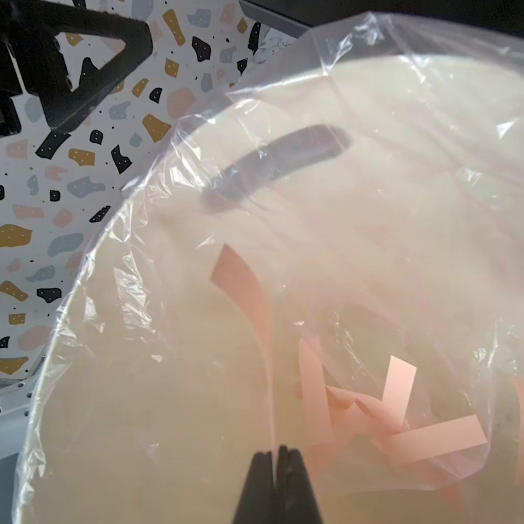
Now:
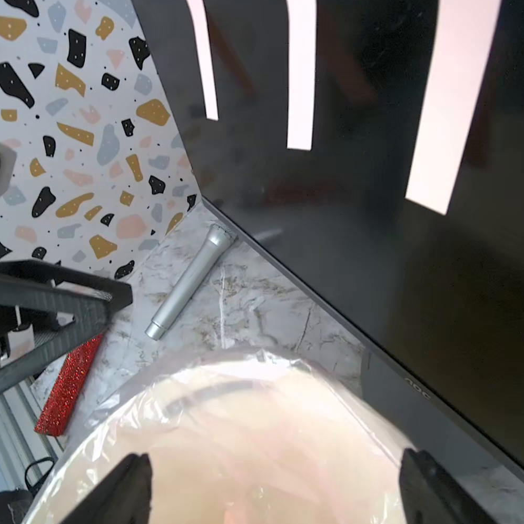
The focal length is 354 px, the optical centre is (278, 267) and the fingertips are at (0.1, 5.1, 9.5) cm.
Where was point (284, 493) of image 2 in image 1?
[365, 315]
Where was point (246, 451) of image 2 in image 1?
[315, 252]
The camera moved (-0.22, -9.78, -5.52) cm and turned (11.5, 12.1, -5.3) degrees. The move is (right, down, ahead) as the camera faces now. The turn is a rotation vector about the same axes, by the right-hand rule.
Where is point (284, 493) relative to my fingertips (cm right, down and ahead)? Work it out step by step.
Match in image 1: (365, 315)
Lens distortion: small, but non-square pixels can throw off triangulation
Depth by eye ≈ 31.7 cm
Right of the camera ≈ 0.5 cm
Down from the camera ≈ 18.9 cm
Offset = (right, down, depth) - fingertips = (0.5, 18.9, 31.7) - (0.1, 5.1, 9.5) = (0.4, 13.8, 22.2) cm
If I closed now, would that point be between the fingertips? no
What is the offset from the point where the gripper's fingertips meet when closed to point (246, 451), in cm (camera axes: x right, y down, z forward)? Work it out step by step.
Match in image 1: (315, 252)
Lens distortion: small, but non-square pixels can throw off triangulation
Depth by eye ≈ 28.3 cm
Right of the camera ≈ -2.6 cm
Down from the camera ≈ 13.7 cm
Offset = (right, down, depth) - fingertips = (-2.6, 13.7, 28.3) - (0.1, 5.1, 9.5) = (-2.7, 8.6, 18.8) cm
If I closed now, would that point be between the fingertips? no
